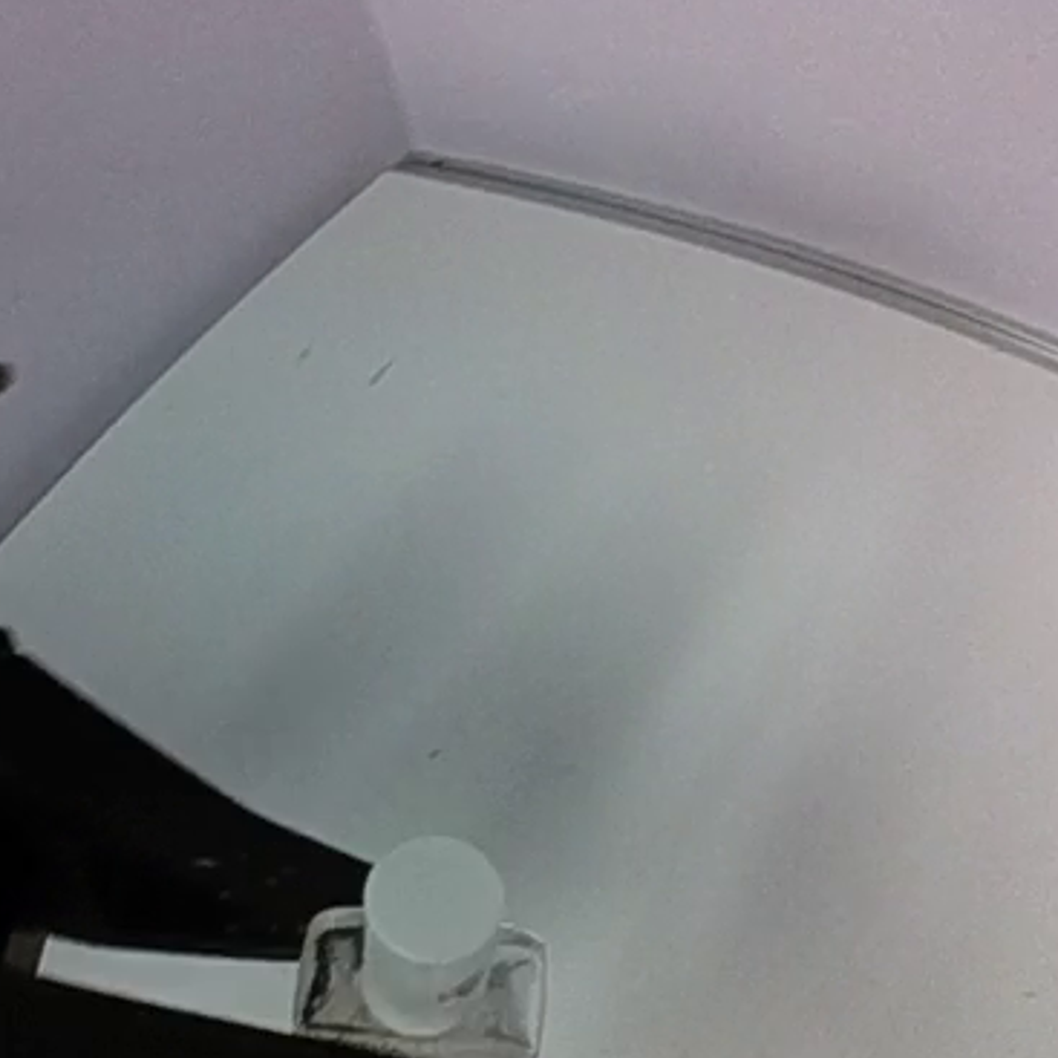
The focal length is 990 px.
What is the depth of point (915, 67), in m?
0.419
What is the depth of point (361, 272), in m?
0.655
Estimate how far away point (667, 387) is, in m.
0.524
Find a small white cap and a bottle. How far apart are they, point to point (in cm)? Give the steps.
Small white cap: pixel (430, 889), depth: about 10.9 cm
Bottle: pixel (425, 975), depth: about 10.9 cm
Offset across the image: about 1.0 cm
Depth offset = 10.9 - 10.9 = 0.0 cm
Total distance = sqrt(offset across the image^2 + depth offset^2) = sqrt(1.0^2 + 0.0^2) = 1.0 cm
